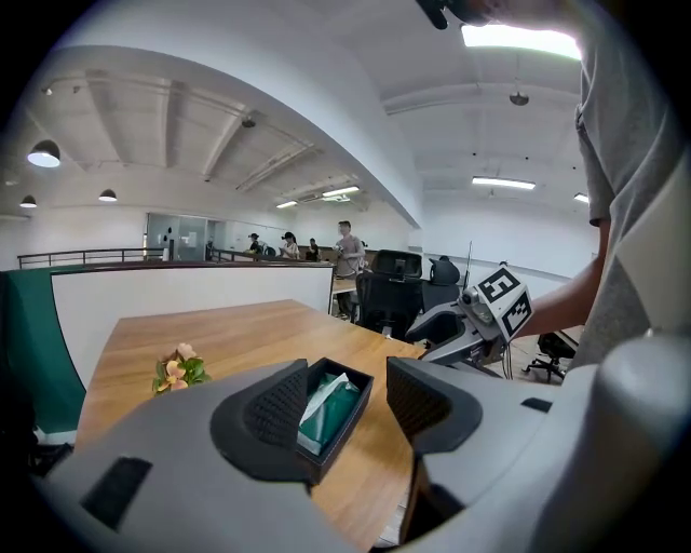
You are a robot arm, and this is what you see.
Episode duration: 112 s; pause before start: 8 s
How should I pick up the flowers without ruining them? Gently, avoiding squeezing the petals.
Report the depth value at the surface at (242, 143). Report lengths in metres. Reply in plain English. About 2.66 meters.
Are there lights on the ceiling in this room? Yes, there are lights on the ceiling.
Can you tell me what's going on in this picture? A gripper reaches over a wooden table toward a dark open box with a green packet inside, in a bright open office with people in the background.
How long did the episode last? The episode lasted 112 s.
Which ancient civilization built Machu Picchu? Machu Picchu was built by the Inca.
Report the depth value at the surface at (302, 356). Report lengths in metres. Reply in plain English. Looks like 0.50 meters.
